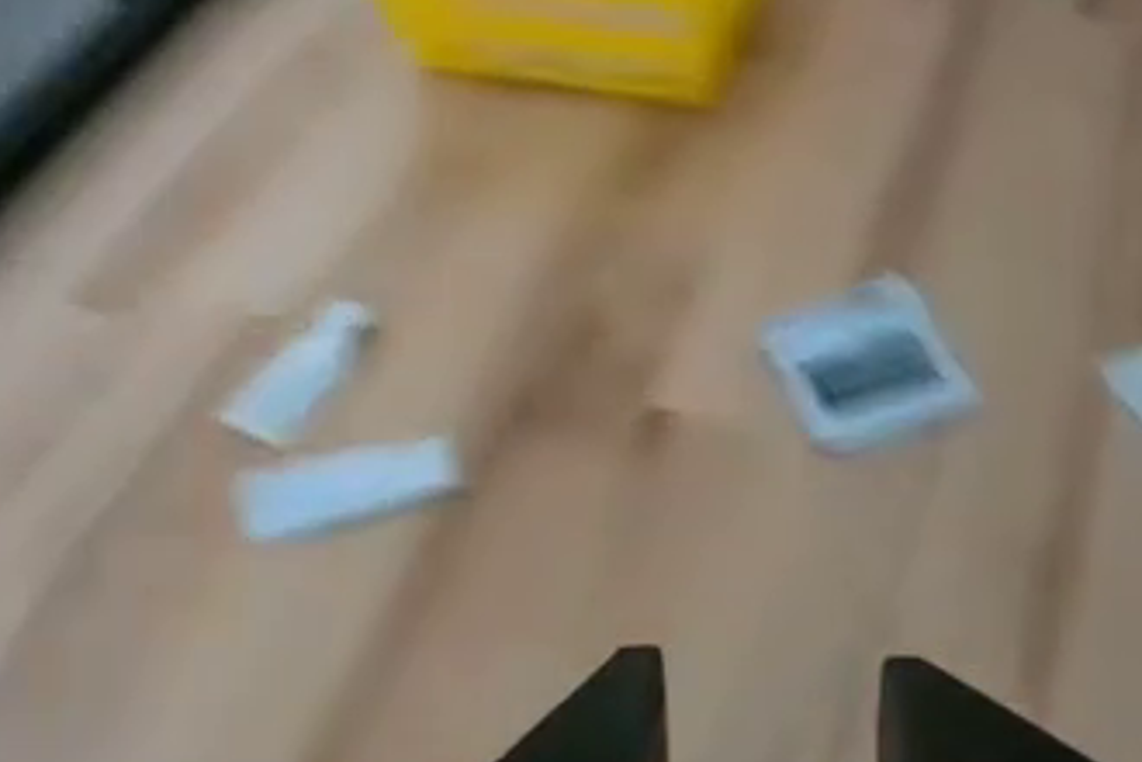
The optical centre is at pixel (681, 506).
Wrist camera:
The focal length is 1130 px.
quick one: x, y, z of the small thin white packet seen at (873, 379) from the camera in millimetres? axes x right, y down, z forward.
(58, -38, 337)

